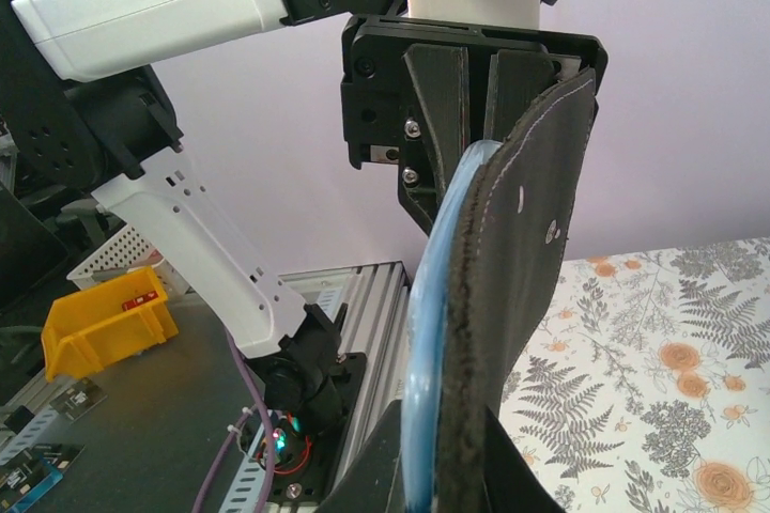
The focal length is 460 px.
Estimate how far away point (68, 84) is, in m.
0.30
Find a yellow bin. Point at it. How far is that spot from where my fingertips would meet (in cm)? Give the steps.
Where the fingertips would meet: at (444, 423), depth ≈ 9.5 cm
Yellow bin: at (94, 331), depth ≈ 66.1 cm
Ahead = object depth − fingertip depth = 66.1 − 9.5 = 56.6 cm
Right of the fingertips ≈ -49.7 cm
Down from the fingertips ≈ 7.0 cm
Total distance = √(ahead² + right² + down²) = √(56.6² + (-49.7)² + 7.0²) = 75.6 cm
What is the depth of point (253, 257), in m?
0.42
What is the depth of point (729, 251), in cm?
62.7
